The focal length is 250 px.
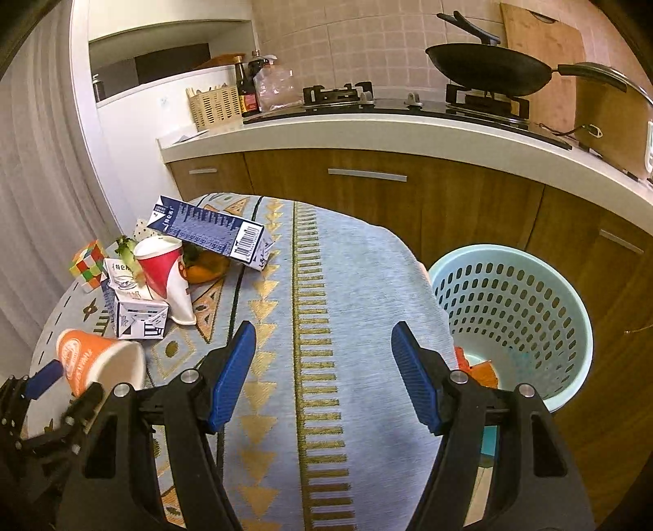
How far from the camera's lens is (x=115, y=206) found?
553 millimetres

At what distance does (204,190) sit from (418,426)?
0.766 meters

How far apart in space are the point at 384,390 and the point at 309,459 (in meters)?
0.072

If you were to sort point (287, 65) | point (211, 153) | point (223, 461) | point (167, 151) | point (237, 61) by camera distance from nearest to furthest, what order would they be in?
point (223, 461) → point (211, 153) → point (167, 151) → point (237, 61) → point (287, 65)

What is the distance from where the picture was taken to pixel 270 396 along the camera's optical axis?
0.537ft

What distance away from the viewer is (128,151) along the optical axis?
539mm

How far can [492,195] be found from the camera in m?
0.316

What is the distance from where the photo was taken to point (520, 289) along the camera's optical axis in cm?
33.0

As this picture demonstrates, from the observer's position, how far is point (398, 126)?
0.317m

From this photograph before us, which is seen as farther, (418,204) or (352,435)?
(418,204)

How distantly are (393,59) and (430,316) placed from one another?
0.908m

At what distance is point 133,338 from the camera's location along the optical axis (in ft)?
0.585

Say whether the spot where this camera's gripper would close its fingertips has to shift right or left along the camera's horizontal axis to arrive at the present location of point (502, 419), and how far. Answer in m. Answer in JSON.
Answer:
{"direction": "right", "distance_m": 0.059}

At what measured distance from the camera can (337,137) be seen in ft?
1.237

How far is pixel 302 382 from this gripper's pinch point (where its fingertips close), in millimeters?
68

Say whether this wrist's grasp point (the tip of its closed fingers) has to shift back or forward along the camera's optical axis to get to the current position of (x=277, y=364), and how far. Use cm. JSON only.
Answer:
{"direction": "forward", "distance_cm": 5.4}

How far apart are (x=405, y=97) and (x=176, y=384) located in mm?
985

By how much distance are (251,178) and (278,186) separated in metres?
0.083

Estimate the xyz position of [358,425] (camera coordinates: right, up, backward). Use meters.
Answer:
(0.023, -0.108, -0.144)

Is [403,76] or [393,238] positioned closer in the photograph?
[393,238]

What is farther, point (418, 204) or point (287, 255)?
point (418, 204)

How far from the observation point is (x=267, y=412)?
0.506 ft

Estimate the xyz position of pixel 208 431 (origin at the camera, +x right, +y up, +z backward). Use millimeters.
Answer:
(-36, -51, -59)

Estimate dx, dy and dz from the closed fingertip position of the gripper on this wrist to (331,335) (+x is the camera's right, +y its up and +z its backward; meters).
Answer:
(0.004, -0.021, -0.072)

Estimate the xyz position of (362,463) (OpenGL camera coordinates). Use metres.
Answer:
(0.024, -0.127, -0.123)

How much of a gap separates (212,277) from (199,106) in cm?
74.7

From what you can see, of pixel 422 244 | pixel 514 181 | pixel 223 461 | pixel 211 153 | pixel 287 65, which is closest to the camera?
pixel 223 461
